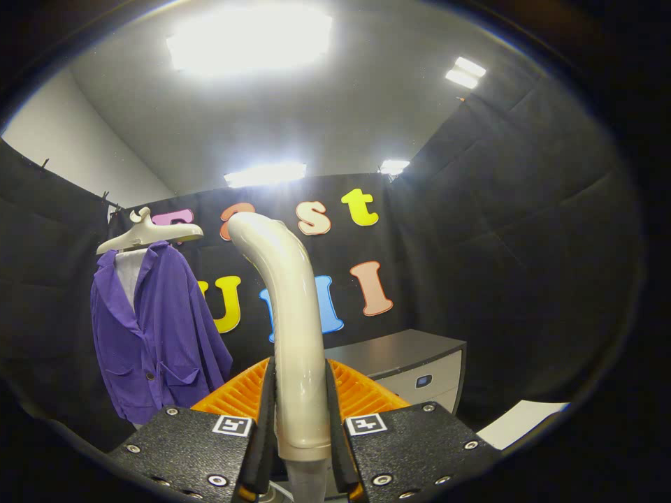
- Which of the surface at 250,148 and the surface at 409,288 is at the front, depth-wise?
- The surface at 409,288 is in front.
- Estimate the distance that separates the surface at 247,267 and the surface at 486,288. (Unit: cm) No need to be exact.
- Approximately 104cm.
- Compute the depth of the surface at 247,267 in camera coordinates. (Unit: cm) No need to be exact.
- Somewhere near 105cm.
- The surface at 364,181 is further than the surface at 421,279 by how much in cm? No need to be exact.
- About 34cm.
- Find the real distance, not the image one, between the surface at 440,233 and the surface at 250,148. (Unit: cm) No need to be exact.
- Roughly 265cm.
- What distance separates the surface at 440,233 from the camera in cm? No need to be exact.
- 92cm or so.
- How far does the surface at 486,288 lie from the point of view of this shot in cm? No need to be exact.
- The depth is 69cm.
